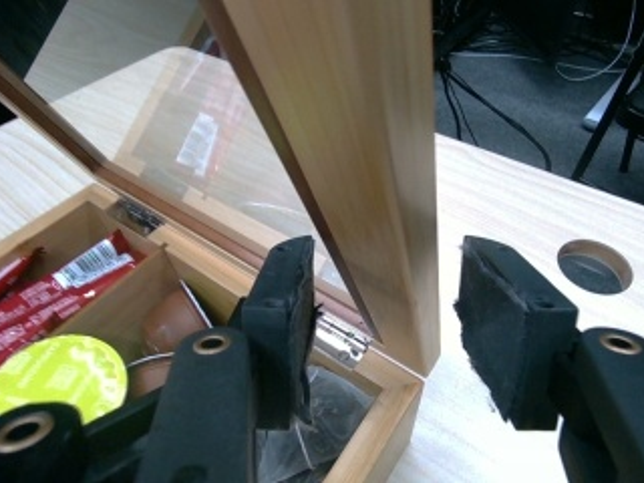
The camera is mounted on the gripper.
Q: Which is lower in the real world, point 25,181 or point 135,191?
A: Point 25,181
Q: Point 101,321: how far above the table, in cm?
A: Roughly 6.2 centimetres
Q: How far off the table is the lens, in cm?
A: Roughly 24.6 centimetres
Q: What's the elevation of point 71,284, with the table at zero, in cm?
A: Roughly 6.4 centimetres
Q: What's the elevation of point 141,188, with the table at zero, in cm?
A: Roughly 8.0 centimetres
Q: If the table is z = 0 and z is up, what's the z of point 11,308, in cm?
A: Roughly 6.8 centimetres
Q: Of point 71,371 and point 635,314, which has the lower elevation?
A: Point 635,314
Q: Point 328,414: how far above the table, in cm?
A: Roughly 6.6 centimetres
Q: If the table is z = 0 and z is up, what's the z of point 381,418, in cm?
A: Roughly 7.5 centimetres
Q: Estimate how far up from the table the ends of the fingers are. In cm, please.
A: Roughly 15.8 centimetres
